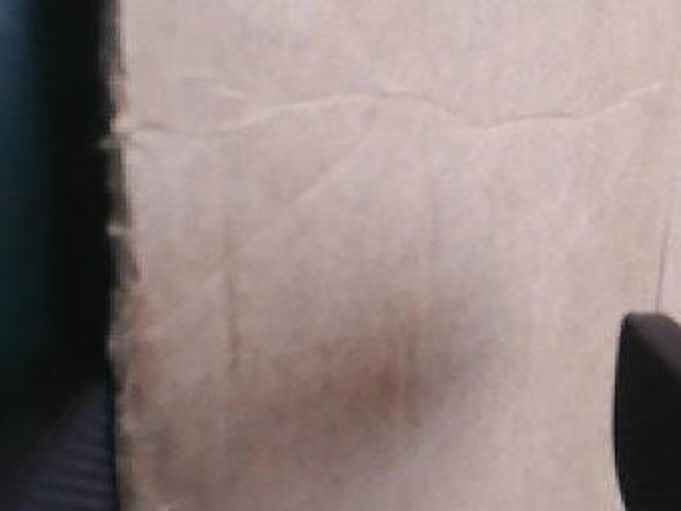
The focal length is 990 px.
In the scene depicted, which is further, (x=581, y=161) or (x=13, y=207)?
(x=581, y=161)

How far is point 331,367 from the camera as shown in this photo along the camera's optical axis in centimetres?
13.7

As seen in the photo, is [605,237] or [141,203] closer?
[141,203]

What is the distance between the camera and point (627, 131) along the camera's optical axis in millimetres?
158

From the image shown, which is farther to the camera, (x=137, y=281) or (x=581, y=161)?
(x=581, y=161)

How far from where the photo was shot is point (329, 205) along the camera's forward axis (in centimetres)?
12.7

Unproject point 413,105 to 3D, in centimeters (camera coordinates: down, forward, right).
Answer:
(-2.0, 13.1, 1.0)

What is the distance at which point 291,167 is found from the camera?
122mm

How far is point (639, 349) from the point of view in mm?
108

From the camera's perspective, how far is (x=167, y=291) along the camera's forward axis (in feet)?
0.381

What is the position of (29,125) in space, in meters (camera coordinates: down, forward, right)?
(-0.014, 0.109, -0.034)

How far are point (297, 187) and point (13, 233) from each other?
33mm

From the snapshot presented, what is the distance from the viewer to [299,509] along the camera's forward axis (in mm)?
142

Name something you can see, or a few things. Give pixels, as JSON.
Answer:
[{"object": "box", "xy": [415, 5]}]

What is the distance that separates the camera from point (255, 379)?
12.8 centimetres

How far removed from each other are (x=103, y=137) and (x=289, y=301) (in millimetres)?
32
